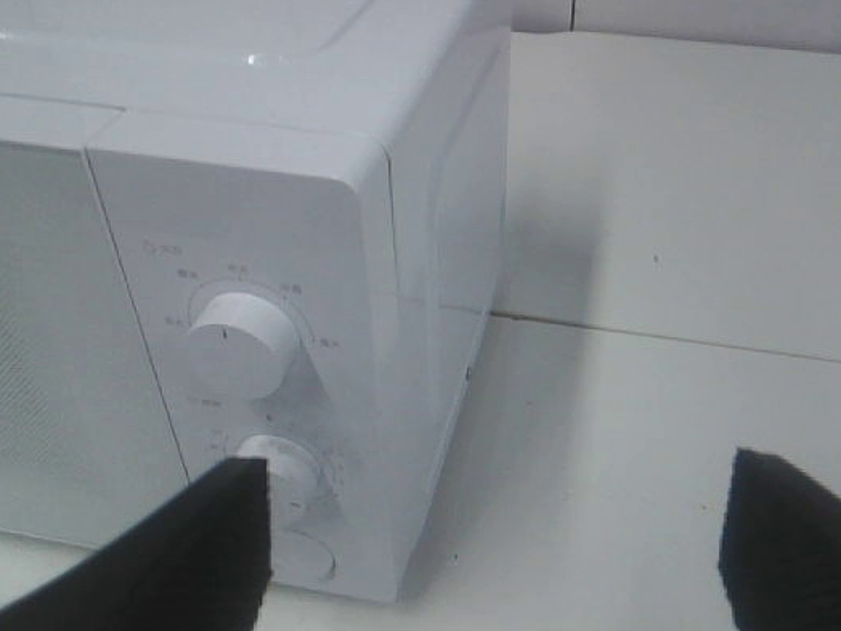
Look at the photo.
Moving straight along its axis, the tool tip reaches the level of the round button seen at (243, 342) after 0.157 metres.
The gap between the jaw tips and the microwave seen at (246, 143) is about 0.190 metres.
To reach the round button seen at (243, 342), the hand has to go left.
